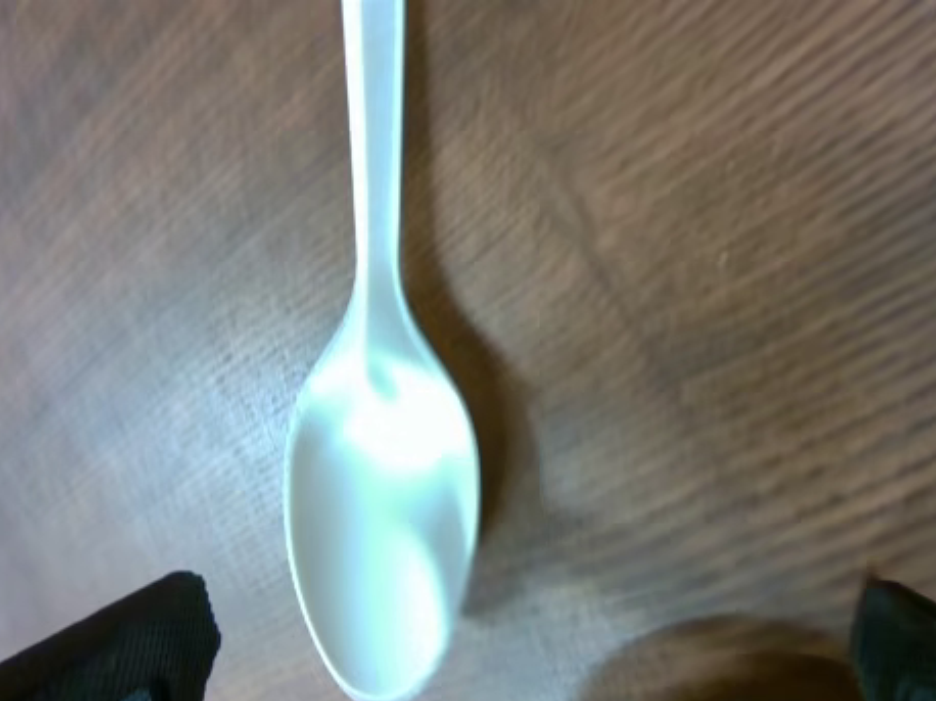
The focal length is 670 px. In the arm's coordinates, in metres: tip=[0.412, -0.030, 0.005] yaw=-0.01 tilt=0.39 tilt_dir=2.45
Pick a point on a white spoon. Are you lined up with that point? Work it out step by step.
White spoon: pixel (383, 462)
Spot straight below the gripper: (564, 554)
Gap right in the image: about -0.029 m
Gap up in the image: about 0.016 m
Image right, in the arm's axes = (cos(yaw), sin(yaw)) = (cos(-0.01), sin(-0.01)) = (1.000, -0.010)
Image up, in the arm's axes = (-sin(yaw), cos(yaw)) = (0.010, 1.000)
Move = gap right * image right + gap up * image up = -0.029 * (1.000, -0.010) + 0.016 * (0.010, 1.000) = (-0.029, 0.016) m
Target = tip + move = (0.412, -0.030) + (-0.029, 0.016) = (0.383, -0.014) m
Distance to move = sqrt((-0.029)^2 + 0.016^2) = 0.033 m
Lined up (within 0.02 m)? 0.033 >= 0.02, so no
